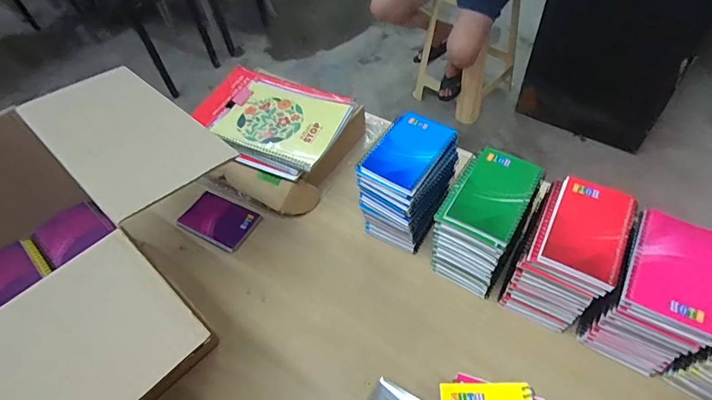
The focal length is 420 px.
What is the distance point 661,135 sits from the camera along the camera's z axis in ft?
7.44

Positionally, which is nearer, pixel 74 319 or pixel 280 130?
pixel 74 319

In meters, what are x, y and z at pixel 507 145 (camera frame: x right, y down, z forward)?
(0.840, -0.304, 2.319)

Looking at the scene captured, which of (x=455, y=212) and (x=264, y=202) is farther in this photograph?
(x=264, y=202)

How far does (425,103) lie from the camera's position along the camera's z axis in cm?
270.5

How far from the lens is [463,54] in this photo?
5.853 feet

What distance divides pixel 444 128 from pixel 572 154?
75.61 inches

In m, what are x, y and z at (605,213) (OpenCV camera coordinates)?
(0.302, 0.016, 0.507)

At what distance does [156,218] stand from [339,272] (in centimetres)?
34.2

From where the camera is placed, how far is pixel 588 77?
2046mm

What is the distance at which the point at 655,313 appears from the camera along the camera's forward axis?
446 mm

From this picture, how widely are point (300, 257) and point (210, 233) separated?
0.539 feet

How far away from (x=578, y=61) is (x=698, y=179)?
826mm

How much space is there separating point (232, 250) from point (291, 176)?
0.543 ft

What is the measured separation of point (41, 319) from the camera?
343 millimetres

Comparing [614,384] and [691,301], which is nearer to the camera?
[691,301]

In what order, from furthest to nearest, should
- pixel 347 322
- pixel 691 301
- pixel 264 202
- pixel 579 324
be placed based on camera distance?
pixel 264 202, pixel 347 322, pixel 579 324, pixel 691 301

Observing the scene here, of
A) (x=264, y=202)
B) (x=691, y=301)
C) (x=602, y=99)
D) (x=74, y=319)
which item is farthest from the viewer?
(x=602, y=99)

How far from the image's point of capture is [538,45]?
2.09 meters

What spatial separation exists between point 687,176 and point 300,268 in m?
2.21

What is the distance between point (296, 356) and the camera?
643mm

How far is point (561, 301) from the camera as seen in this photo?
1.741 ft

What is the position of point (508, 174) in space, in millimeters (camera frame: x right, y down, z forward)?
(202, -34, 557)
